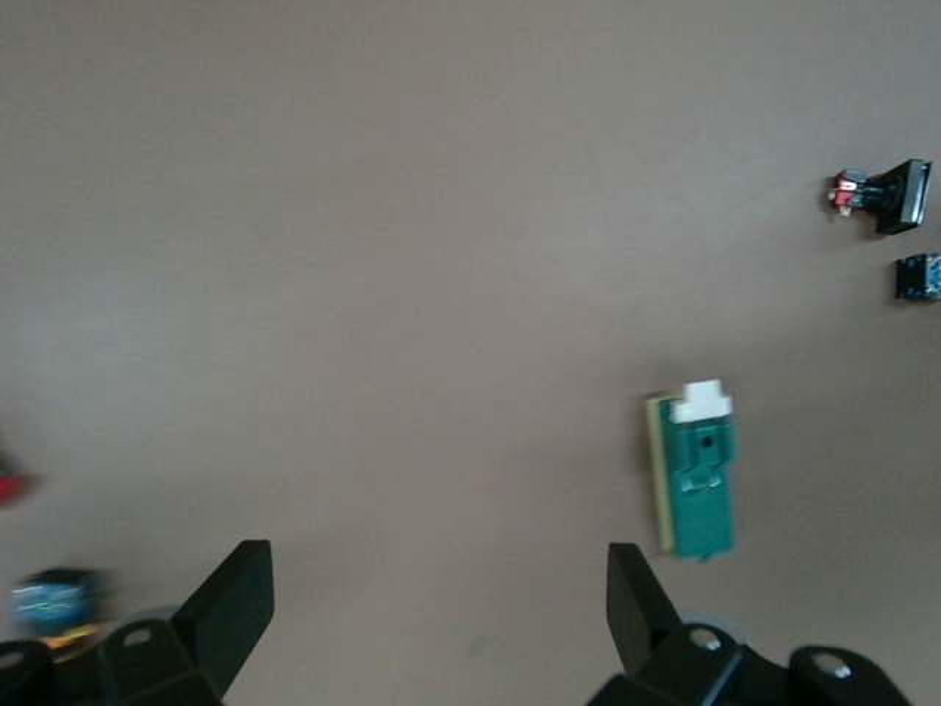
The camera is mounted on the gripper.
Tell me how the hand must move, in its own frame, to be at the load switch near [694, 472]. Right 0.172 m, down 0.044 m and forward 0.252 m
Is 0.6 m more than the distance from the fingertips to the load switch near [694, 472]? Yes
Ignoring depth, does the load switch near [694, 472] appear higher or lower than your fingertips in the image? Higher
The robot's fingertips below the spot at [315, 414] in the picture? Yes
